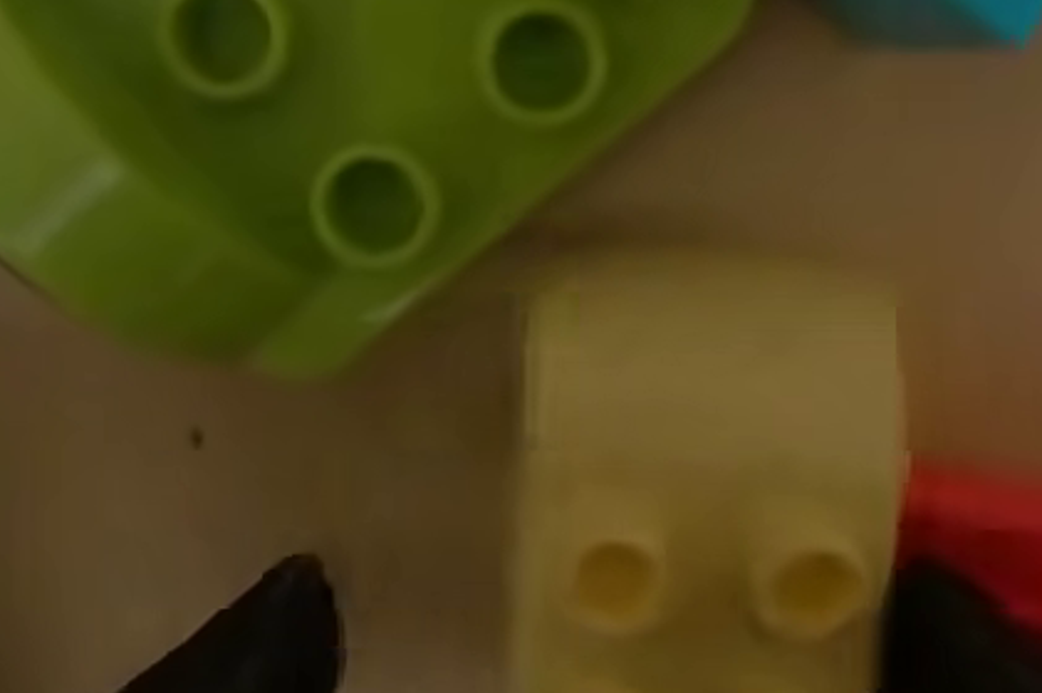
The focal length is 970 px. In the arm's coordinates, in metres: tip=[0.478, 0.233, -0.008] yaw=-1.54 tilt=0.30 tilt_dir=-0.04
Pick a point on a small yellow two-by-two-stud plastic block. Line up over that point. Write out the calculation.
Small yellow two-by-two-stud plastic block: at (706, 402)
Where the gripper would land: (605, 612)
Error right in the picture: about 0.008 m
Error up in the picture: about 0.025 m
Picture right, in the arm's axes = (cos(yaw), sin(yaw)) = (cos(-1.54), sin(-1.54)) = (0.031, -1.000)
Picture up, in the arm's axes = (-sin(yaw), cos(yaw)) = (1.000, 0.031)
Move = error right * picture right + error up * picture up = 0.008 * (0.031, -1.000) + 0.025 * (1.000, 0.031) = (0.025, -0.007) m
Goal = tip + move = (0.478, 0.233) + (0.025, -0.007) = (0.503, 0.226) m
Length of the move = sqrt(0.025^2 + (-0.007)^2) = 0.026 m
Already lined up (within 0.02 m)? 0.026 >= 0.02, so no
